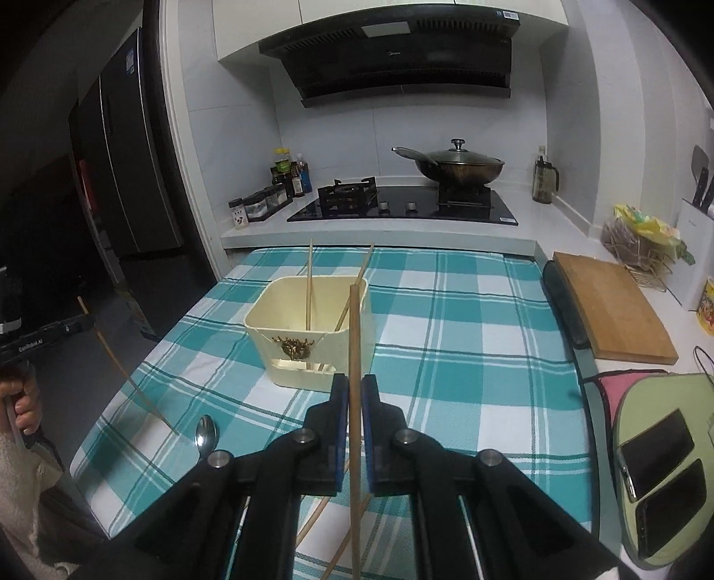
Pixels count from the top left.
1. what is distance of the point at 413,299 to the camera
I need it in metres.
0.548 metres.
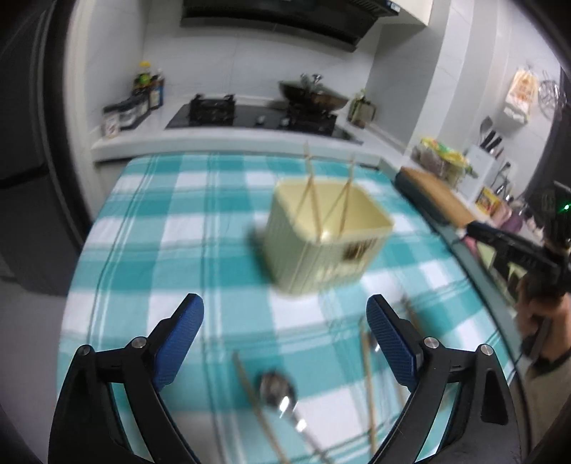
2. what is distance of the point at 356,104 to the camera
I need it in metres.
1.056 metres.
